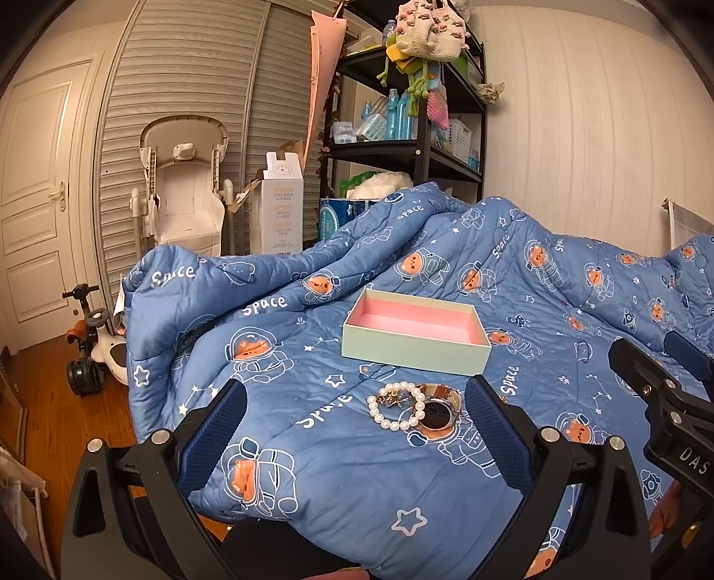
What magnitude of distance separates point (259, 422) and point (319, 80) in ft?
3.420

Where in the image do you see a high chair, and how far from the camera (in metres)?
(183,196), 1.122 metres

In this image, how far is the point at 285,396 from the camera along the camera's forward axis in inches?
10.71

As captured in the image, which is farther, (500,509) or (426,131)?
(426,131)

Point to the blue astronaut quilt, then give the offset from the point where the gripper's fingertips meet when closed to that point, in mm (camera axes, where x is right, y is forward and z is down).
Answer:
[313, 446], offset (-38, 84, 94)

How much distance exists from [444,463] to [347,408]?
0.116 m

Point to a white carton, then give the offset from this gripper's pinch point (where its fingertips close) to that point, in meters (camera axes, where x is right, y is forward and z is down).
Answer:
(279, 210), offset (-0.205, 0.550, -0.274)

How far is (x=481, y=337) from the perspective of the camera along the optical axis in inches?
14.47

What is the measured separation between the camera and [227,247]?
1.291 meters

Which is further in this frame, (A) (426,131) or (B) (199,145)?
(B) (199,145)

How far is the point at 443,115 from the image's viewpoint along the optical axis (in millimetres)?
762

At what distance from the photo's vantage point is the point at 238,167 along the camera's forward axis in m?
1.349

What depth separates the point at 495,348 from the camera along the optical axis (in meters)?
0.413

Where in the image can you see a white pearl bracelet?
[395, 413]

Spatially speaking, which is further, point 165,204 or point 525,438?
point 165,204

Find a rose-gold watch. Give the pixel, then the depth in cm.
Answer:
(440,408), 25.1 cm

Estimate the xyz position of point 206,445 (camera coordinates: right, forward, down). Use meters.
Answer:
(-0.049, 0.070, 0.048)

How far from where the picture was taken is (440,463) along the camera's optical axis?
204 mm

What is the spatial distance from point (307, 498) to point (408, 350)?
223mm

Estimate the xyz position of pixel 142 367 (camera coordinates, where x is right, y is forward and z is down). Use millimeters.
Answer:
(-273, 263, 86)

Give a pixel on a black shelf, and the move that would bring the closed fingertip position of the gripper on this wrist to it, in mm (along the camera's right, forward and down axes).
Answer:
(420,147), offset (213, 668, -546)

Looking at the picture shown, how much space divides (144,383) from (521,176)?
1725mm

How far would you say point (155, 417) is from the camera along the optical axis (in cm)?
26.5
